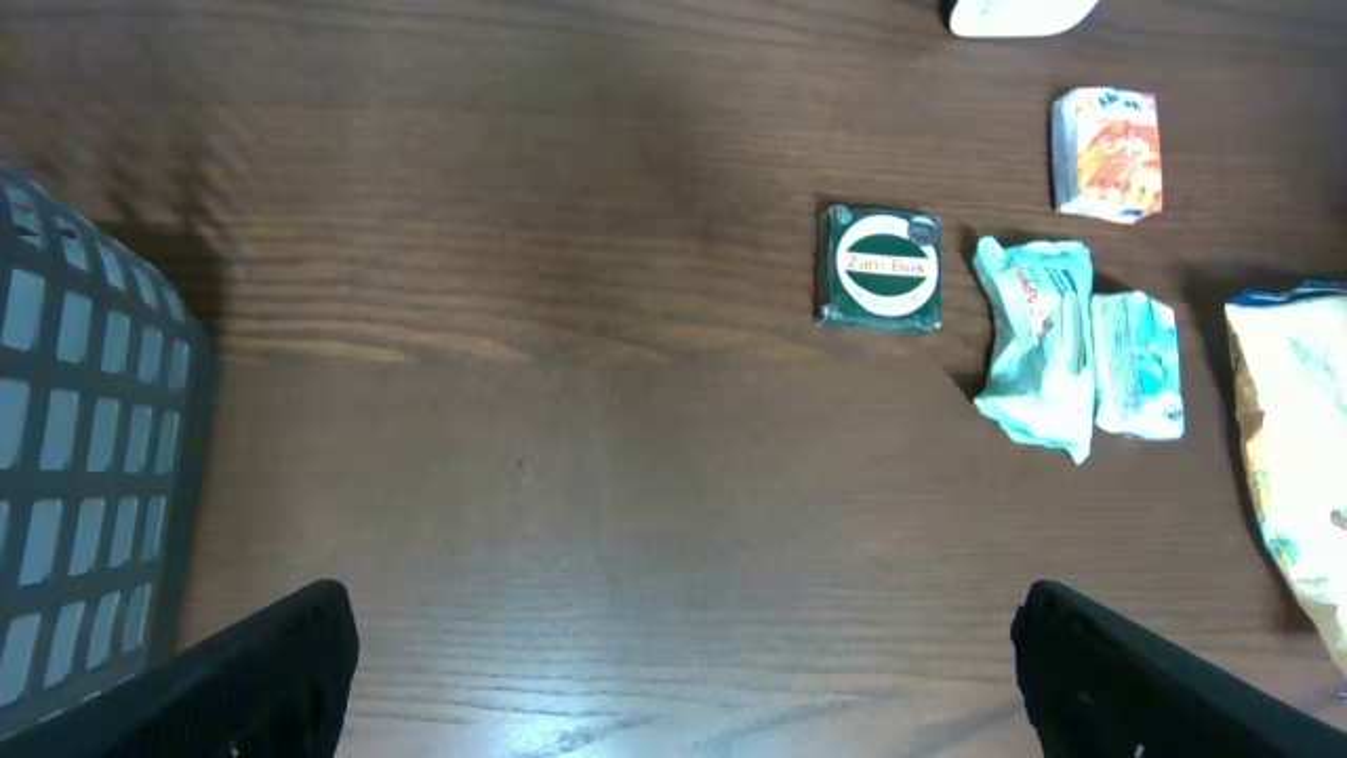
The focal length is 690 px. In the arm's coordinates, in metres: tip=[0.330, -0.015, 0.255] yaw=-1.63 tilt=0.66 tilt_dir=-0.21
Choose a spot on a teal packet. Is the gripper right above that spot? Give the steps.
Teal packet: pixel (1036, 276)
Where the gripper would land: (618, 544)
Error right in the picture ≈ 0.222 m
Error up in the picture ≈ 0.142 m
Picture right, in the arm's axes = (cos(yaw), sin(yaw)) = (cos(-1.63), sin(-1.63)) = (-0.059, -0.998)
Picture up, in the arm's axes = (-sin(yaw), cos(yaw)) = (0.998, -0.059)
Move = error right · picture right + error up · picture up = 0.222 · (-0.059, -0.998) + 0.142 · (0.998, -0.059) = (0.129, -0.230) m
New position = tip + move = (0.330, -0.015) + (0.129, -0.230) = (0.459, -0.245) m
Distance to move = √(0.129² + (-0.230)²) = 0.264 m
Lined up (within 0.02 m)? 0.264 ≥ 0.02, so no
